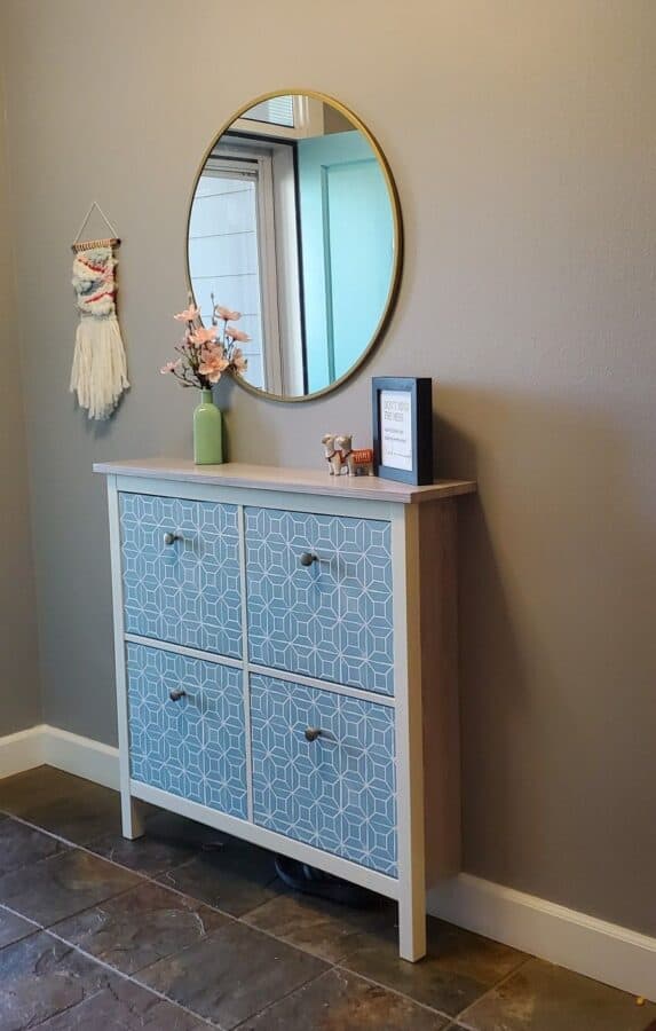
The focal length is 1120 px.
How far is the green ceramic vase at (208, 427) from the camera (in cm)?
271.9
